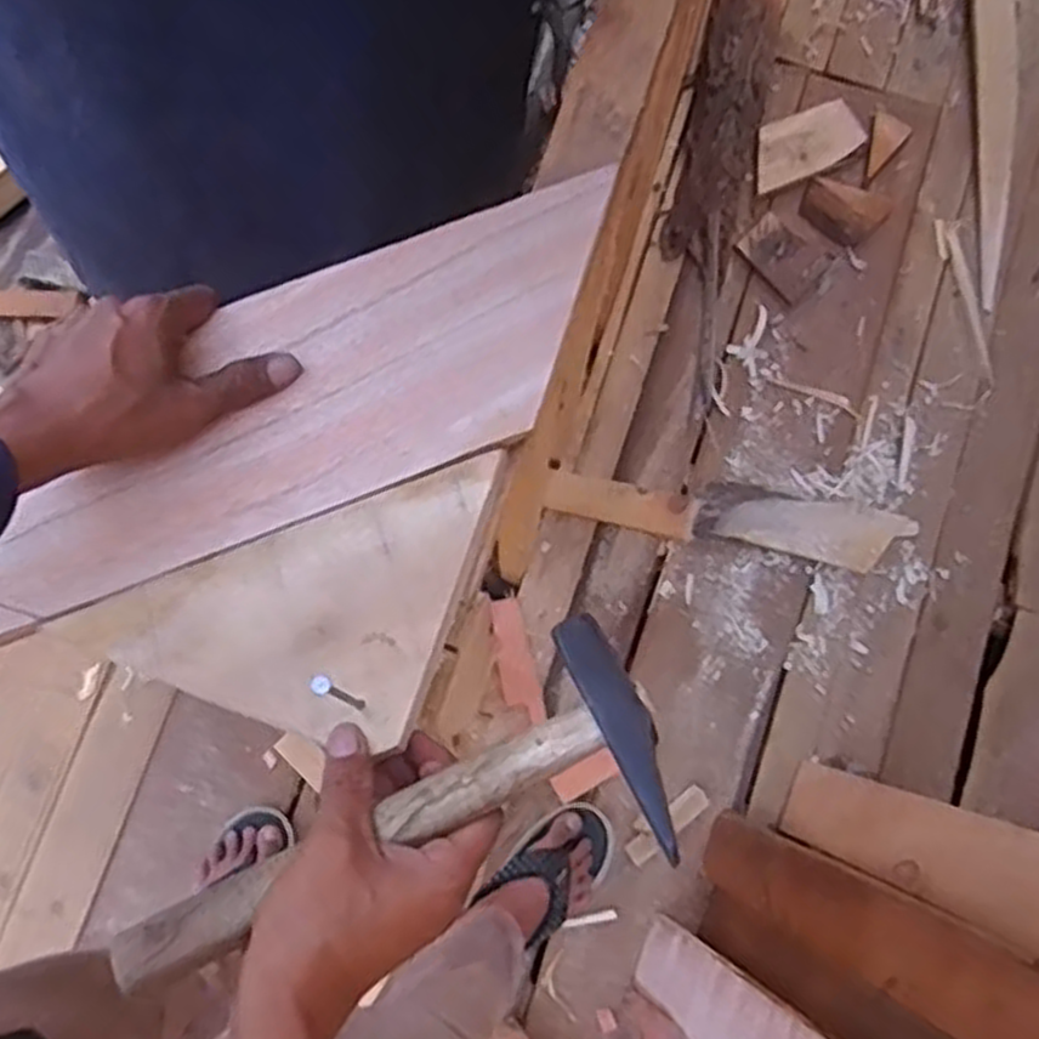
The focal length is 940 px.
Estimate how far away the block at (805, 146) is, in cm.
133.8
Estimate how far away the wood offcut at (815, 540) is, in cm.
124.0
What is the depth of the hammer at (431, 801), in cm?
41.0
